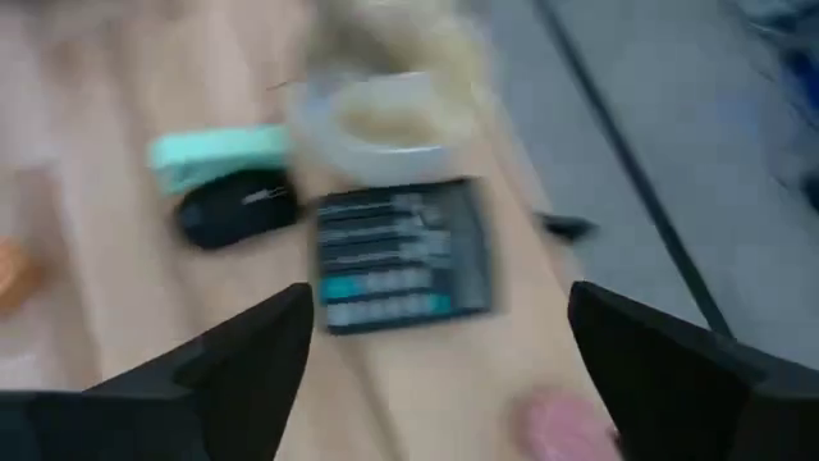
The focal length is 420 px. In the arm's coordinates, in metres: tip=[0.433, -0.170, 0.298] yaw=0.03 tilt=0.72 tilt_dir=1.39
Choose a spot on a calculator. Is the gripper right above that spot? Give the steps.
Calculator: at (402, 245)
Spot straight below the gripper: (363, 355)
Offset right in the image ≈ 0.025 m
Offset up in the image ≈ 0.084 m
Image right, in the arm's axes = (cos(yaw), sin(yaw)) = (cos(0.03), sin(0.03)) = (1.000, 0.030)
Image up, in the arm's axes = (-sin(yaw), cos(yaw)) = (-0.030, 1.000)
Move = offset right · image right + offset up · image up = 0.025 · (1.000, 0.030) + 0.084 · (-0.030, 1.000) = (0.022, 0.085) m
Target = tip + move = (0.433, -0.170) + (0.022, 0.085) = (0.455, -0.085) m
Length of the move = √(0.022² + 0.085²) = 0.088 m
Lined up (within 0.02 m)? 0.088 ≥ 0.02, so no
